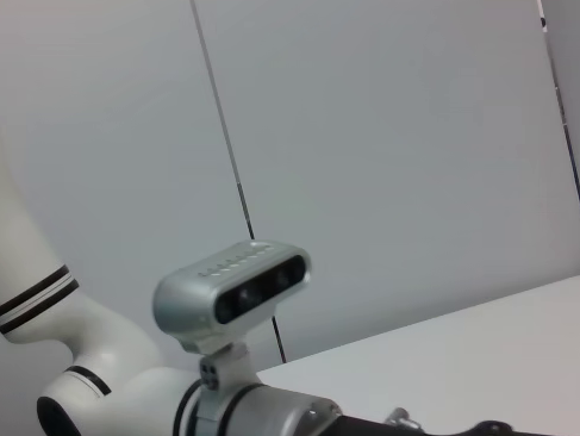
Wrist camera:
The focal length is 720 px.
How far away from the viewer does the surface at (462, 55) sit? Around 89.3 centimeters.
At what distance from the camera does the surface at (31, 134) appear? Around 80.1 centimeters.
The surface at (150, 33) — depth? Around 81.6 centimeters.
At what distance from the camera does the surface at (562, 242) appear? Around 93.6 centimeters.
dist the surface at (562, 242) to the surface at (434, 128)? Around 22.3 centimeters.
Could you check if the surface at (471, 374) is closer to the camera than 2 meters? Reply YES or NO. YES.
